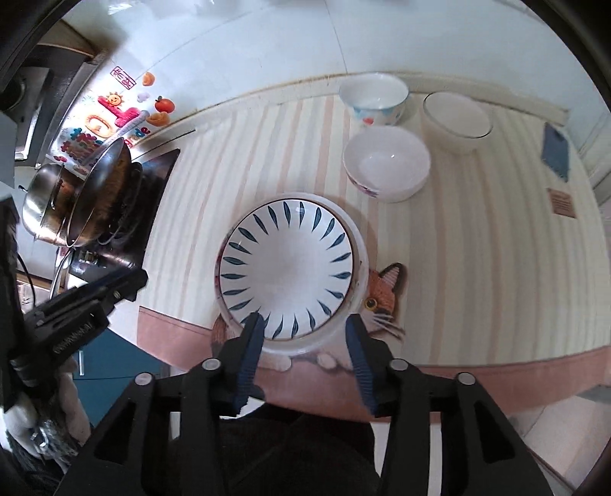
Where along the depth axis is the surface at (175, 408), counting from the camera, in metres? 0.064 m from the camera.
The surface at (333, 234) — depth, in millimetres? Its depth is about 284 mm.
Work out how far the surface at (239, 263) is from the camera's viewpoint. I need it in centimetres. Its depth is about 32.0 cm.
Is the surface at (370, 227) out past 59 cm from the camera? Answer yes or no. No
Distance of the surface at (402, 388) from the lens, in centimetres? Somewhere near 6.4 cm.
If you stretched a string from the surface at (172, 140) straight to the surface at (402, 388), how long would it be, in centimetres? 74.2 cm
